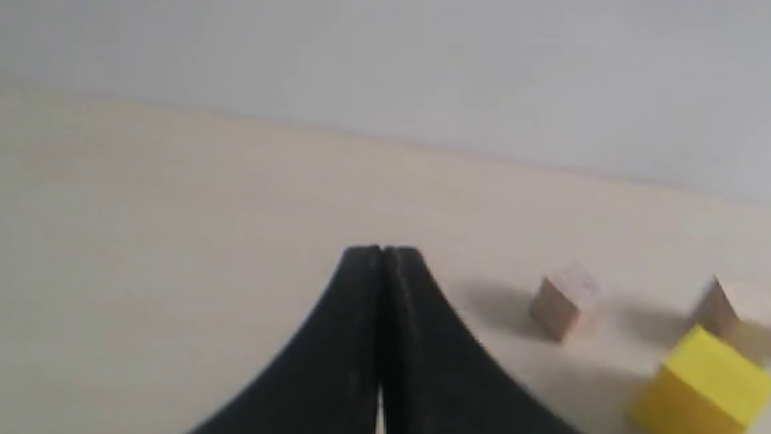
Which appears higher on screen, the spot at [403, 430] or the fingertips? In the image, the fingertips appear higher than the spot at [403, 430].
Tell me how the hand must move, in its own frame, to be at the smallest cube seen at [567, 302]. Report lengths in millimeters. Shift 138 mm to the right, 230 mm down and 315 mm forward.
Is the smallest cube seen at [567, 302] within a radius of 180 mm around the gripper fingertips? No.
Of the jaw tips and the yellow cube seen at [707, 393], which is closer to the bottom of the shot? The yellow cube seen at [707, 393] is closer to the bottom edge than the jaw tips.
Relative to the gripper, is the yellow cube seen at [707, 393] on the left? No.
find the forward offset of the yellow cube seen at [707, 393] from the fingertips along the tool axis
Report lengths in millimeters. About 223 mm, forward only.
